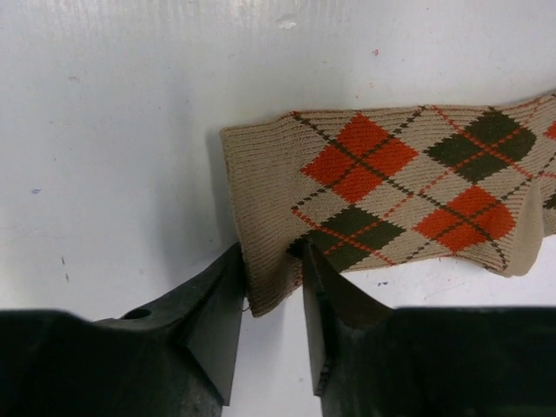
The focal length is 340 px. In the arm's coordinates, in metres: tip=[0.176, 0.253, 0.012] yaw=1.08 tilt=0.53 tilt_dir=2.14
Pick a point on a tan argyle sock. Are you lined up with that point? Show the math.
Tan argyle sock: pixel (387, 187)
Where the gripper would land: (272, 249)
Error right in the picture ≈ 0.050 m
Error up in the picture ≈ 0.026 m
Picture right, in the arm's axes = (cos(yaw), sin(yaw)) = (cos(1.08), sin(1.08)) = (0.471, 0.882)
Picture up, in the arm's axes = (-sin(yaw), cos(yaw)) = (-0.882, 0.471)
Move = error right × picture right + error up × picture up = 0.050 × (0.471, 0.882) + 0.026 × (-0.882, 0.471) = (0.001, 0.056) m
Goal = tip + move = (0.176, 0.253) + (0.001, 0.056) = (0.177, 0.309) m
Length of the move = √(0.001² + 0.056²) = 0.056 m
Lined up (within 0.02 m)? 0.056 ≥ 0.02, so no
